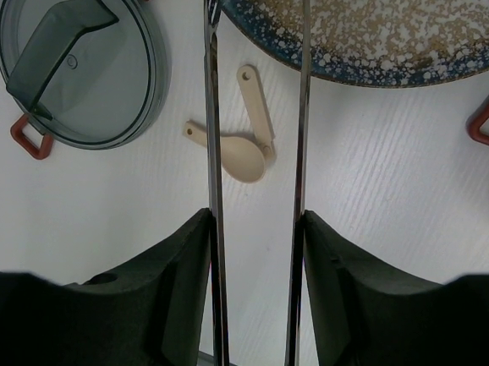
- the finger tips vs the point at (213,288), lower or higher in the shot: higher
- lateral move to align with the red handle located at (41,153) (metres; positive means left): 0.202
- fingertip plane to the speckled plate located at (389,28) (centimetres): 12.3
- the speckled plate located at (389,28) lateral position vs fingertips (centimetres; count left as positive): -8.0
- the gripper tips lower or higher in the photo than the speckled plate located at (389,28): lower
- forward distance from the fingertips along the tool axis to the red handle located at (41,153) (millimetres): 126
